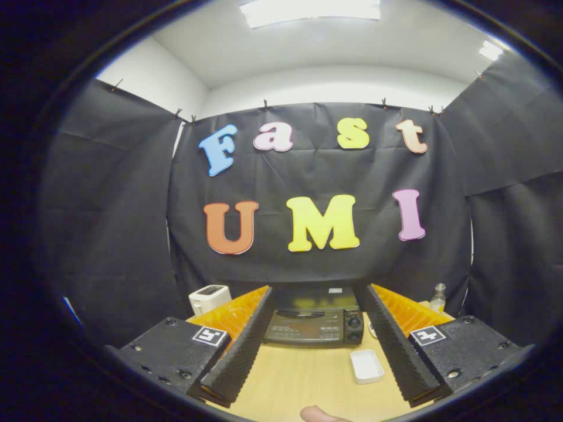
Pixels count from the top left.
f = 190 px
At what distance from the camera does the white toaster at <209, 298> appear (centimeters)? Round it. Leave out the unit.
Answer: 67
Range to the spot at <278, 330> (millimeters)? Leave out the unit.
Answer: 557
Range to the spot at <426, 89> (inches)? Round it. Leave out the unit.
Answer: 40
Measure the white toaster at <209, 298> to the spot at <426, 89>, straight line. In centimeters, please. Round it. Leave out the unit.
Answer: 233
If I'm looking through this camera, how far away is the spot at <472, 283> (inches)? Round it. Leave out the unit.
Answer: 23
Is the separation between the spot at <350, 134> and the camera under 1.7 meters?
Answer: yes
